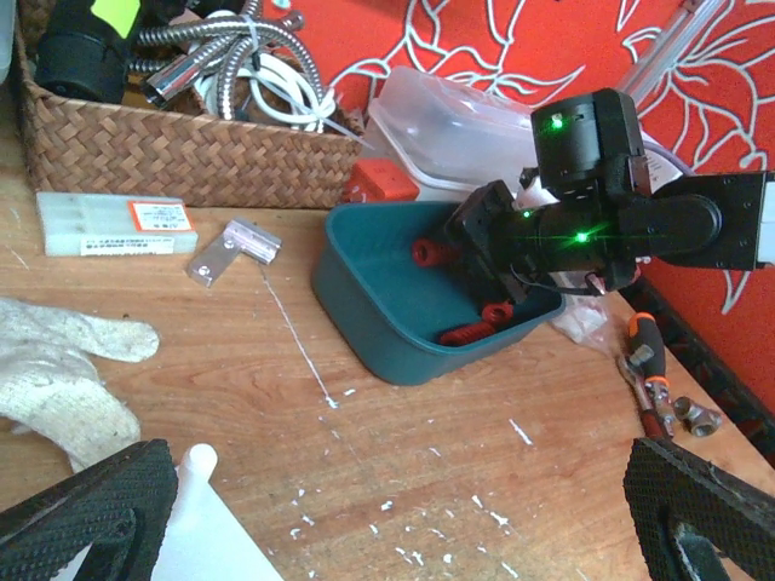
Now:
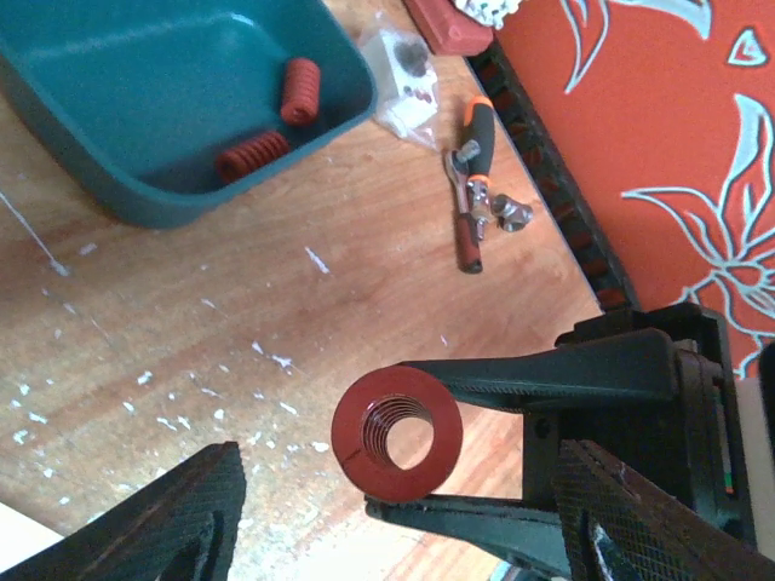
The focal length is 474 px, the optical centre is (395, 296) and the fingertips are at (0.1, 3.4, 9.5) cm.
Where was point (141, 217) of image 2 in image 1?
[390, 370]
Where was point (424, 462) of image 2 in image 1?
out of view
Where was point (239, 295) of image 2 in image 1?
[458, 450]
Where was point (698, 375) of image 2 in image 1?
out of view
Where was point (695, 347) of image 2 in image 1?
out of view
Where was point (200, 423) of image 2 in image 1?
[431, 562]
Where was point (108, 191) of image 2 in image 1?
[373, 347]
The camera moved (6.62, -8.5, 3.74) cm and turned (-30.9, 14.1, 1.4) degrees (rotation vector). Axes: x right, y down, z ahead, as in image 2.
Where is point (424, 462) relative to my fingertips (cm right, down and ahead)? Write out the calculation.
Match in image 1: out of view, so can't triangulate
Depth: about 10.6 cm
Right of the camera = (x - centre x) * depth / focal length = (424 - 395) * 10.6 / 474 = 0.6 cm
Down from the camera = (y - centre y) * depth / focal length = (462 - 296) * 10.6 / 474 = 3.7 cm
From the fingertips = (right, down, depth) - fingertips = (0.6, 3.7, 10.6) - (0.1, 3.4, 9.5) = (0.5, 0.3, 1.1) cm
Is that point where the fingertips would close? maybe
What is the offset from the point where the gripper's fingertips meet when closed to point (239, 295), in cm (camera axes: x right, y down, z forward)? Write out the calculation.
Match in image 1: (458, 450)
Lens distortion: small
With the camera's turn undone = (458, 450) rotated by (30.9, -14.1, -1.4) degrees = (338, 186)
Parallax in y = 186 - 295 = -109 px
Pixels from centre = 186 - 296 = -110 px
Depth = (focal length * move down - pixels from centre * move ahead) / parallax = (474 * (-8.5) - (-110) * 3.74) / (-109) = (-4029 - (-411.4)) / (-109) = -3617.6 / (-109) = 33.2 cm
Right of the camera = (x - centre x) * depth / focal length = (239 - 395) * 33.2 / 474 = -10.9 cm
Down from the camera = (y - centre y) * depth / focal length = (295 - 296) * 33.2 / 474 = -0.1 cm
From the fingertips = (right, down, depth) - fingertips = (-10.9, -0.1, 33.2) - (0.1, 3.4, 9.5) = (-11.0, -3.5, 23.7) cm
Is that point where the fingertips would close? no
